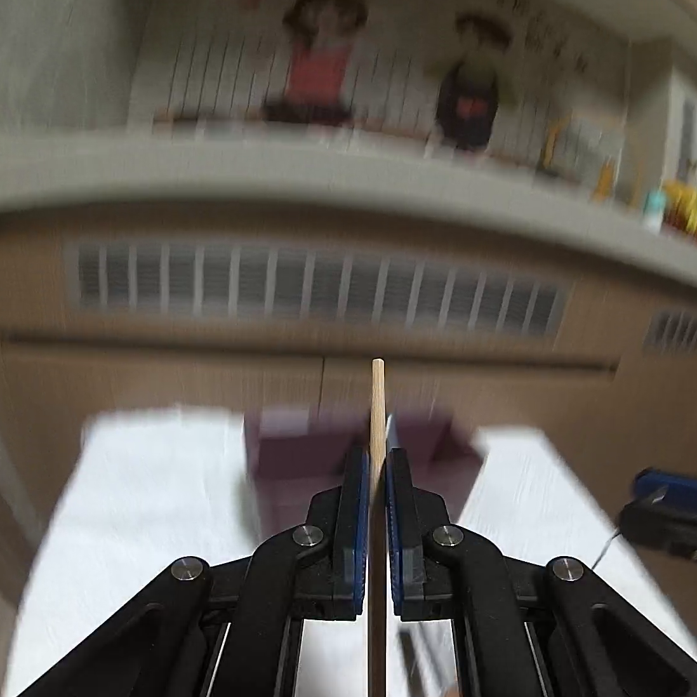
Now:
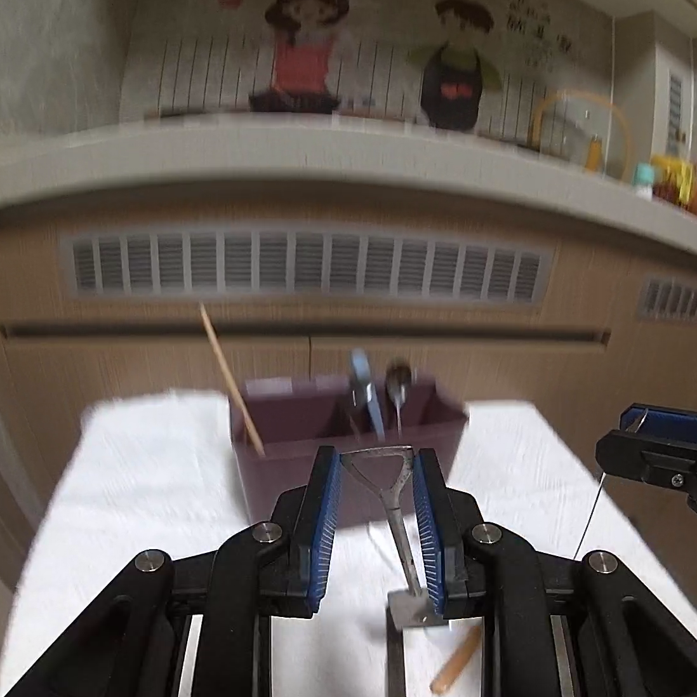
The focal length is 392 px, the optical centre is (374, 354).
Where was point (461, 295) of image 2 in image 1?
[477, 324]
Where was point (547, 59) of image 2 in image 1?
[563, 79]
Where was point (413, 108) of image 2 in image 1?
[428, 121]
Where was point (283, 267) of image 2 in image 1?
[299, 289]
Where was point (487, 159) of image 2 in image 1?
[513, 189]
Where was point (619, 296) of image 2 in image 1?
[630, 327]
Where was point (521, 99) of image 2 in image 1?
[536, 118]
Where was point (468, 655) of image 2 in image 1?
hidden
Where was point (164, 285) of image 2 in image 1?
[172, 301]
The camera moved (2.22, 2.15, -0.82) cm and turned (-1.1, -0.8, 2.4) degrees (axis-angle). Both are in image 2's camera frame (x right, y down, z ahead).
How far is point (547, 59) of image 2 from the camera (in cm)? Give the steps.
Match in image 1: (563, 79)
Lens distortion: too large to triangulate
Estimated depth ≈ 78.0 cm
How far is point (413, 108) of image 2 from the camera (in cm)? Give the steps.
Match in image 1: (428, 121)
Lens distortion: too large to triangulate
Estimated depth ≈ 81.5 cm
